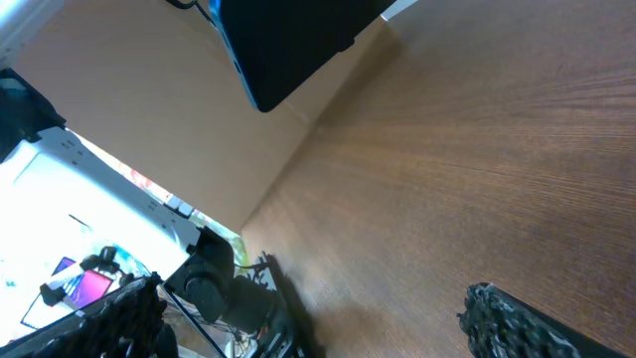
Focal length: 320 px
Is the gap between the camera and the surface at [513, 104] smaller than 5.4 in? nope
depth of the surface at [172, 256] approximately 14.7 in
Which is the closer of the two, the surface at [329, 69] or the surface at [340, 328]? the surface at [340, 328]
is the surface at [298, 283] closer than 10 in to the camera nope
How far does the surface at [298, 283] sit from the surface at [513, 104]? approximately 14.3 in
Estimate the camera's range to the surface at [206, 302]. approximately 15.3 in
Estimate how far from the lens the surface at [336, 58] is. approximately 39.0 in
